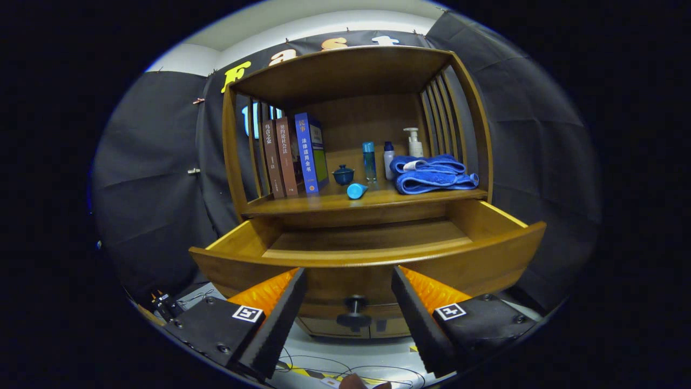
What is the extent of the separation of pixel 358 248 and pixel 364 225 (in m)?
0.12

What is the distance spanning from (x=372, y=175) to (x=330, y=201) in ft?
0.78

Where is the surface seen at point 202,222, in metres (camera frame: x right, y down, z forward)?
(-1.080, 0.175, 0.962)

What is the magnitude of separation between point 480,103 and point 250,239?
57.8 cm

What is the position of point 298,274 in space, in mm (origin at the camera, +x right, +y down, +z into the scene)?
(-42, 69, 132)

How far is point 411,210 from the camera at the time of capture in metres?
0.45

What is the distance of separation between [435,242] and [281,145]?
491 mm

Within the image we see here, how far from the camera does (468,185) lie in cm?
30.8

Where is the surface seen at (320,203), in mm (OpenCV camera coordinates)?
(-59, 5, 355)

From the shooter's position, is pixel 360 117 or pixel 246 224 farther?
pixel 360 117

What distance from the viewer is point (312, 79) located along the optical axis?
1.172ft

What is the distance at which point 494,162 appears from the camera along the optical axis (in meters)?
0.65

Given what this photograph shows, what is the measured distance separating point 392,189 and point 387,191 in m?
0.03

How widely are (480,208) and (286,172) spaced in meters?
0.50

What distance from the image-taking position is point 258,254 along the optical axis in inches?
13.92

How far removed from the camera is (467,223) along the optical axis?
1.075 ft

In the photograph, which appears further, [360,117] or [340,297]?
[360,117]

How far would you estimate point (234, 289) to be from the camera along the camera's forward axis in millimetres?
186

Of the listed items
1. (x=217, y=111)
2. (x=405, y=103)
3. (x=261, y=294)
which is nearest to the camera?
(x=261, y=294)

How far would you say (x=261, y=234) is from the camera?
378mm

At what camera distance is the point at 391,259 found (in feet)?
0.49

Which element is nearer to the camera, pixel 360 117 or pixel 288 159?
pixel 288 159

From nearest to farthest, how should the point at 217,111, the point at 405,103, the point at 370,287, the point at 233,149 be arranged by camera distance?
the point at 370,287 → the point at 233,149 → the point at 405,103 → the point at 217,111
